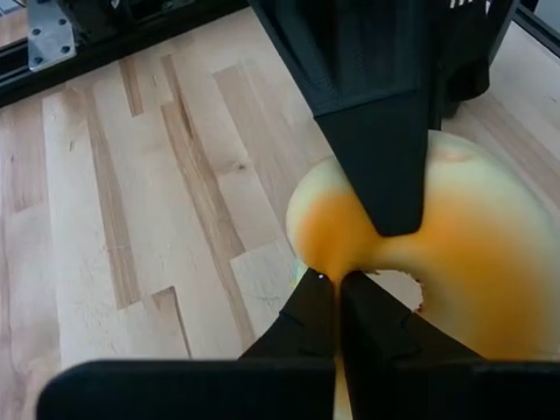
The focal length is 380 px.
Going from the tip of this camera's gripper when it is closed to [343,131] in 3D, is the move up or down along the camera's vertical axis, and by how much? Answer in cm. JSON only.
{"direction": "up", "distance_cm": 3.9}

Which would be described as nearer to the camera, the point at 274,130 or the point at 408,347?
the point at 408,347

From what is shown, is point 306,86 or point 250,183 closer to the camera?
point 306,86

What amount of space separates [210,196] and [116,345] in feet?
0.41

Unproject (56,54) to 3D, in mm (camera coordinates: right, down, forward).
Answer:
(-229, -160, 399)

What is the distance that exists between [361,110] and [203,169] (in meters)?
0.24

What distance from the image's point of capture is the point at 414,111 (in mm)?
85

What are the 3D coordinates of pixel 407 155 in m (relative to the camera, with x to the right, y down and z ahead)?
(0.030, -0.013, 0.087)

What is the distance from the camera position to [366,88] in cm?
8.9

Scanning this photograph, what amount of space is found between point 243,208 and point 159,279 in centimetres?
8.0

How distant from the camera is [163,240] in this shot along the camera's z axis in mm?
293

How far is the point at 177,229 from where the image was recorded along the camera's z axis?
0.969 ft

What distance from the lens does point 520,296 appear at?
0.288 feet

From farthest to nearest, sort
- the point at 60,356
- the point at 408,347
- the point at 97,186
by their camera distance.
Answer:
the point at 97,186, the point at 60,356, the point at 408,347

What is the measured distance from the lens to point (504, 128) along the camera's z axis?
0.28 m

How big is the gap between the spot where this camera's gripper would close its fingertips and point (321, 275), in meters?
0.01

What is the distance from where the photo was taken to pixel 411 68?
0.09 m

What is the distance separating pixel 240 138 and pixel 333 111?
0.802 ft

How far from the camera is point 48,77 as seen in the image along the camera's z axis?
0.41 m

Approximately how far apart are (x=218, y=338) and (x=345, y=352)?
0.582 feet

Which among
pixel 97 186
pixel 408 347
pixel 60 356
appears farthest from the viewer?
pixel 97 186

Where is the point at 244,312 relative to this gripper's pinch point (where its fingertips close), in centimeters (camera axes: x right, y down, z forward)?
(-4.0, 4.8, 14.4)

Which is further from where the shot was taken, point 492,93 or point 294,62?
point 492,93

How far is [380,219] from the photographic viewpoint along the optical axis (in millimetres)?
92

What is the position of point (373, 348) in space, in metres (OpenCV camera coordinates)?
(0.017, 0.025, 0.066)

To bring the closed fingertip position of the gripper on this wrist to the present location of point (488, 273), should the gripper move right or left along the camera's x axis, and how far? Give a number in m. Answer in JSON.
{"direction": "right", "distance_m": 0.034}

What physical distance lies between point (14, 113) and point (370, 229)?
17.35 inches
